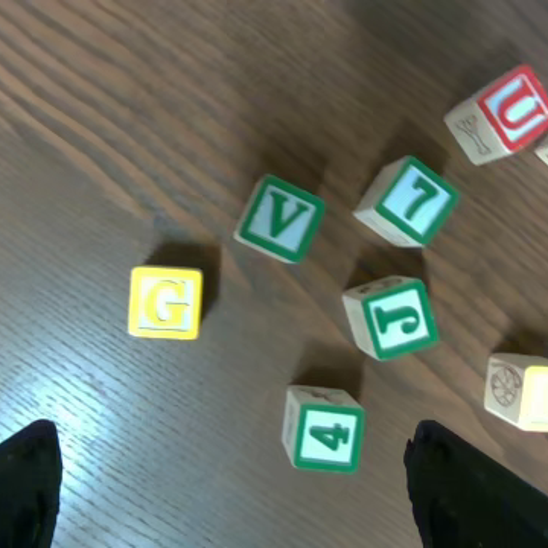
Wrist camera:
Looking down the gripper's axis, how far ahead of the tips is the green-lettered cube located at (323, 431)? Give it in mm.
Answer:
98 millimetres.
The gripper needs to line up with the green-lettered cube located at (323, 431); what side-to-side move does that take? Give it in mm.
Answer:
Right: 42 millimetres.
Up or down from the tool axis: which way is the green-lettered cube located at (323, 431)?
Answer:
For pointing at the green-lettered cube located at (323, 431), the required vertical shift in the gripper's own frame is down.
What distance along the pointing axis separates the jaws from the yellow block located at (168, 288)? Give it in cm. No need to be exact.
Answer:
12 centimetres.
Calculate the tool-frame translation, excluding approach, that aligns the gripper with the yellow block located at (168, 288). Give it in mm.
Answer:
To center the yellow block located at (168, 288) on the tool axis, the gripper moves 26 millimetres to the left and 27 millimetres down.
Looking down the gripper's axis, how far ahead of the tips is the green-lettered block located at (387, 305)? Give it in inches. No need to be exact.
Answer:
5 inches.
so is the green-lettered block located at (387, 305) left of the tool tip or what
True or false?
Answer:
False.
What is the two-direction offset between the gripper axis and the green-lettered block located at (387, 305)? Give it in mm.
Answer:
Shift 71 millimetres to the right and 37 millimetres down.
